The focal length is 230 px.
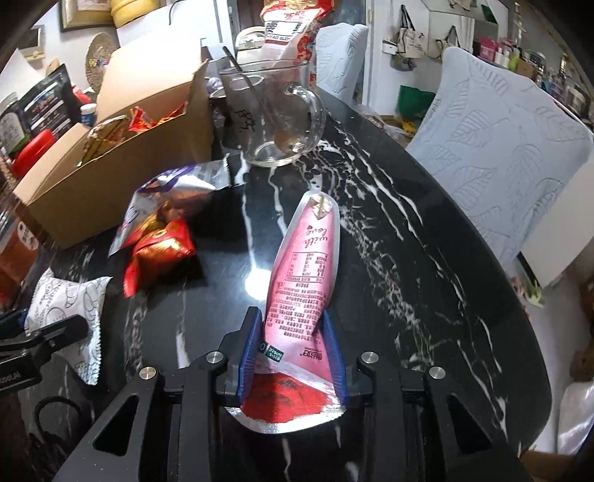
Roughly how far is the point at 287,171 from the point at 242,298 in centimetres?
14.4

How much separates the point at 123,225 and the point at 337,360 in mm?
180

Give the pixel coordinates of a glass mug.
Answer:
(275, 114)

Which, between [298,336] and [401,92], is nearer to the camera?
[298,336]

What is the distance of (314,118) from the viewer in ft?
0.521

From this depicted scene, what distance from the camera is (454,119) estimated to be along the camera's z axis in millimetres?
381

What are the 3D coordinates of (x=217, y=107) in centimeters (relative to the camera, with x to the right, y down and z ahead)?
(-13.0, -25.2, 32.3)

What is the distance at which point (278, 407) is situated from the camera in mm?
94

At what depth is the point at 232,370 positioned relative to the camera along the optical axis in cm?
7.3

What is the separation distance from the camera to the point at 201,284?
0.505 feet

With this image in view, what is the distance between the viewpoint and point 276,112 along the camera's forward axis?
0.176 metres

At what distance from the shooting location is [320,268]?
5.05 inches

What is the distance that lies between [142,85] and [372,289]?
47.7 centimetres

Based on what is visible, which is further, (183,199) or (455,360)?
(183,199)

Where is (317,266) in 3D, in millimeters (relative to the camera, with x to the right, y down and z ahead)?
(14, 7, 129)

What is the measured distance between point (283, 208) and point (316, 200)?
0.151 ft

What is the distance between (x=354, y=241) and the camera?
0.169 meters

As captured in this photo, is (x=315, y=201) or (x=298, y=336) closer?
(x=298, y=336)
